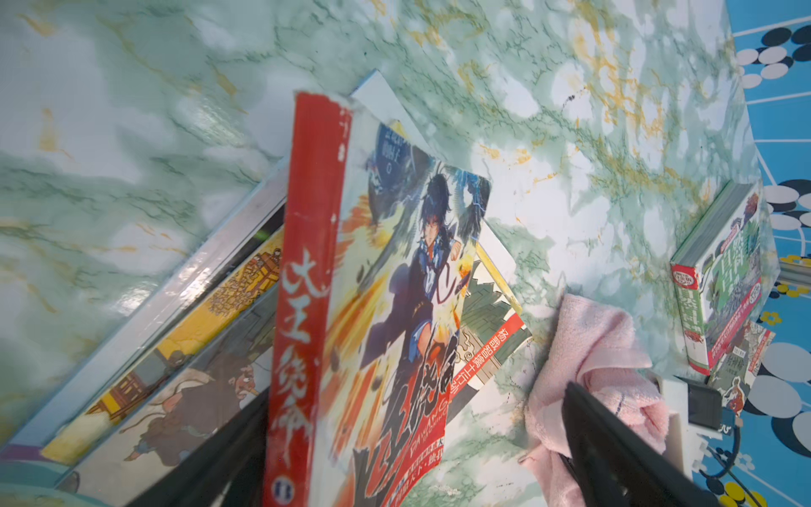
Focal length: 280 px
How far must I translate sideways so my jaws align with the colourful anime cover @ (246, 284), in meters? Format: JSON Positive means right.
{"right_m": -0.098}
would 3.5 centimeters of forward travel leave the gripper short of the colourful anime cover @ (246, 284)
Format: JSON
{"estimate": true}
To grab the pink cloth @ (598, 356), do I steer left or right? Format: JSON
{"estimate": "right"}
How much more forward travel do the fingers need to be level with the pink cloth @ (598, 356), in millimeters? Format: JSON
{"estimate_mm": 131}
